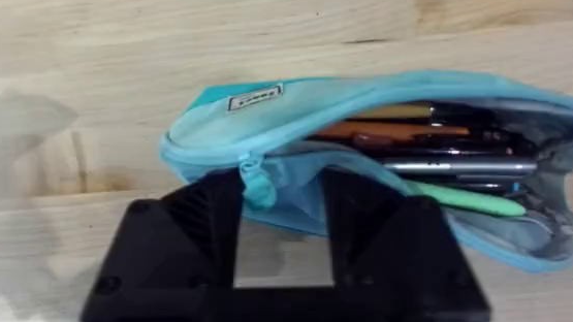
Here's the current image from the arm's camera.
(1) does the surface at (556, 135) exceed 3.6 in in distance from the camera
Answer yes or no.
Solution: Yes
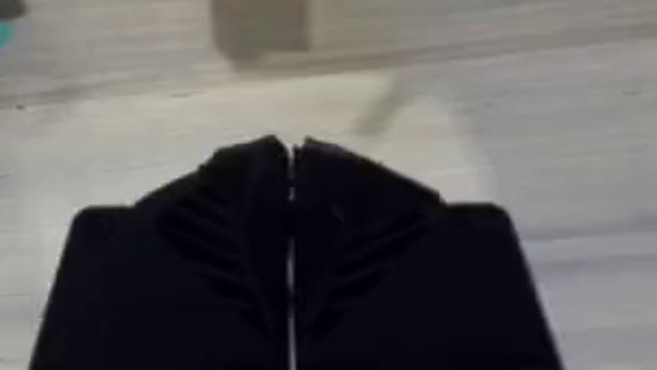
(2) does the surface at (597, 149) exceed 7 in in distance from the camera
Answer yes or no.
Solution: Yes
